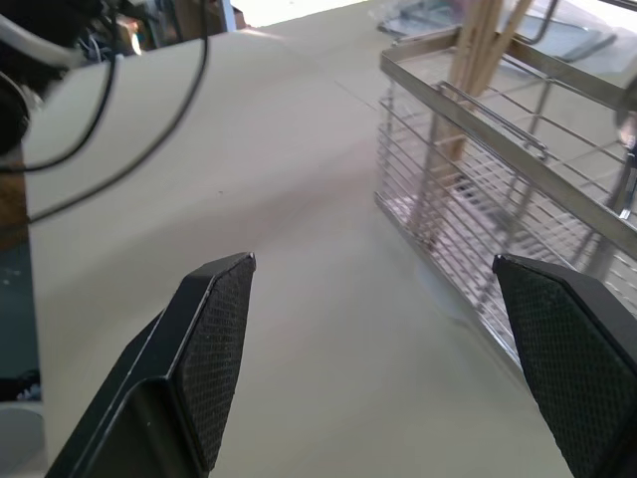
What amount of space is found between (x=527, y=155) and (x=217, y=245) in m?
0.244

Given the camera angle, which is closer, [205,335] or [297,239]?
[205,335]

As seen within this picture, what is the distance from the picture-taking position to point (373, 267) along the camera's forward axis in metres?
0.309

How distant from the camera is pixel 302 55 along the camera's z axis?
2.014ft

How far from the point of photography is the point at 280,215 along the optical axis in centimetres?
36.0

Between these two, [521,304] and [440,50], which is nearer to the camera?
[521,304]

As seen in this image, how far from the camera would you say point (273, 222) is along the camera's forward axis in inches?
13.95

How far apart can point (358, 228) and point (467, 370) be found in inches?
5.68

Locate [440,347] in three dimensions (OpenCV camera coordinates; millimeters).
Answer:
(83, 71, 259)

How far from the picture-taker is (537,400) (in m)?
0.080

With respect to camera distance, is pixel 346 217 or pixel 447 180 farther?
pixel 346 217

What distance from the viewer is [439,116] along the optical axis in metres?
0.231

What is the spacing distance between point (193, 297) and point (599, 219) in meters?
0.158

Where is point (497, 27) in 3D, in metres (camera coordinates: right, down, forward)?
(0.121, -0.140, 0.258)

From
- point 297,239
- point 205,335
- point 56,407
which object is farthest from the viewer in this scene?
point 297,239

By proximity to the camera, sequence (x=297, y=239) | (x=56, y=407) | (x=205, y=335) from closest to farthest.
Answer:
1. (x=205, y=335)
2. (x=56, y=407)
3. (x=297, y=239)

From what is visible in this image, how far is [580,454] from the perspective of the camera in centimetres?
6.5

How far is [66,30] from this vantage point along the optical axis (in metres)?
0.223

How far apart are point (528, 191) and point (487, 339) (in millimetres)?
119

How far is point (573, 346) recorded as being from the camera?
68mm

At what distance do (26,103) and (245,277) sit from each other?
0.742 feet

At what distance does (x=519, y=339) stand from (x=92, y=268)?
1.098 feet

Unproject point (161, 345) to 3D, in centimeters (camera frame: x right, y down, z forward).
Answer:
(-2.4, 1.6, 6.1)
